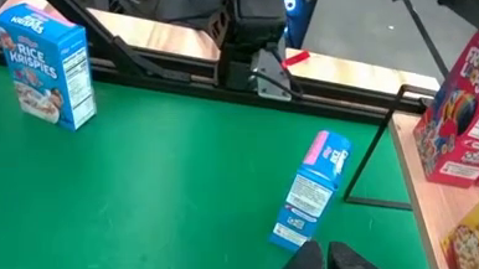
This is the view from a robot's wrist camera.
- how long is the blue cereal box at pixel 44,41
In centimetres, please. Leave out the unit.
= 13.4
